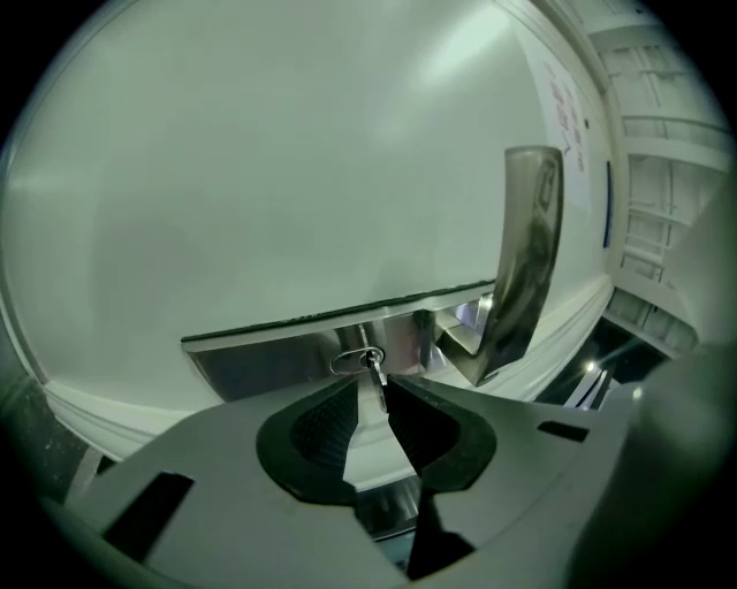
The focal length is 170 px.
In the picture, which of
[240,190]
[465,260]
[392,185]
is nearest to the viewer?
[240,190]

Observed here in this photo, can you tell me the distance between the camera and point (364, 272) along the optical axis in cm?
10.2

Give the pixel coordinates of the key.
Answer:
(377, 372)

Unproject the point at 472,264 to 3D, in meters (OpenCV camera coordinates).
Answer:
(0.081, -0.023, 0.123)

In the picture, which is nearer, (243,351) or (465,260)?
(243,351)

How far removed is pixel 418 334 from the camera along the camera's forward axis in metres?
0.122

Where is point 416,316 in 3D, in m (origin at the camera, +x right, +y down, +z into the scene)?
(0.032, 0.016, 0.117)

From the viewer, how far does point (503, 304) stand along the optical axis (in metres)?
0.077

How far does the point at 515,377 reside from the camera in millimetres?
164

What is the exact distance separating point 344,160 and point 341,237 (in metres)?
0.041

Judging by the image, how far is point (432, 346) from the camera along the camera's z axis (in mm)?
129

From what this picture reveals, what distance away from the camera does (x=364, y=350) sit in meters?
0.115

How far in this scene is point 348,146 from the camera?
2.93 inches

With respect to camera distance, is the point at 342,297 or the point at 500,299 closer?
the point at 500,299

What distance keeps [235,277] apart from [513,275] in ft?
0.472

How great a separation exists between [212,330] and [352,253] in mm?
103

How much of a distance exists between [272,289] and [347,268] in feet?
0.145

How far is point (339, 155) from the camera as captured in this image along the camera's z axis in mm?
75
